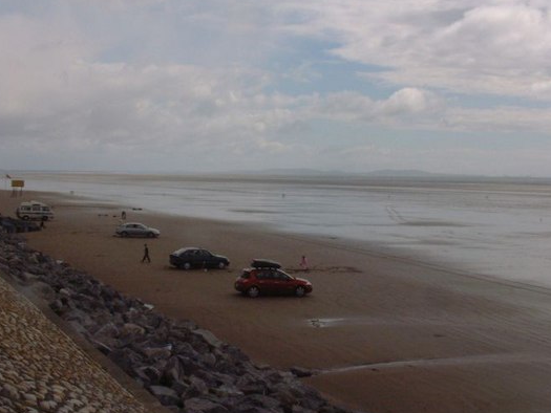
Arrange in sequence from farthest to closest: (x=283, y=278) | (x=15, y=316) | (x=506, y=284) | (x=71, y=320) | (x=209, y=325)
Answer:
(x=506, y=284) > (x=283, y=278) > (x=209, y=325) > (x=71, y=320) > (x=15, y=316)

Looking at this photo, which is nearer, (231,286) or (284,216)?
(231,286)

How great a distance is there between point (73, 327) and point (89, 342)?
3.87 ft

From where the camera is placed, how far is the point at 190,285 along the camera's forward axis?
2744 cm

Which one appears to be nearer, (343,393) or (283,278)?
(343,393)

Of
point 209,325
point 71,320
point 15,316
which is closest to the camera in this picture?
point 15,316

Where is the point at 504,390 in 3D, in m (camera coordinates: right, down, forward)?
(5.46, 4.40, 15.58)

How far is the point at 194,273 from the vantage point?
30728 mm

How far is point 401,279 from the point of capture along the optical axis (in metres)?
31.2

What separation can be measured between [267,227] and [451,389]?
131 feet

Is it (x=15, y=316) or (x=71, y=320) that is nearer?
(x=15, y=316)

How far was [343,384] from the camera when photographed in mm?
15563

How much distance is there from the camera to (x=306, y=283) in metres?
26.0

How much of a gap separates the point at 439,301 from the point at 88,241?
2400 cm

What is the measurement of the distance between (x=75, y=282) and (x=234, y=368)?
1059cm

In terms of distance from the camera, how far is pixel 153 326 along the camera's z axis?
18.2m

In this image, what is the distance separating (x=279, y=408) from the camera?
481 inches

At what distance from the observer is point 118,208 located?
244 feet

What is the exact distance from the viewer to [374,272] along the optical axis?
33.1m

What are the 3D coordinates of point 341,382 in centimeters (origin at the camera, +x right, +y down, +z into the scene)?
(160, 426, 1571)

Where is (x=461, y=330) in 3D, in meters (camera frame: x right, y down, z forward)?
(6.12, 4.10, 21.42)

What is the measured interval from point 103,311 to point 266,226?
37.8 m

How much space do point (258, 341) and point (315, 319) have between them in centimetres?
368
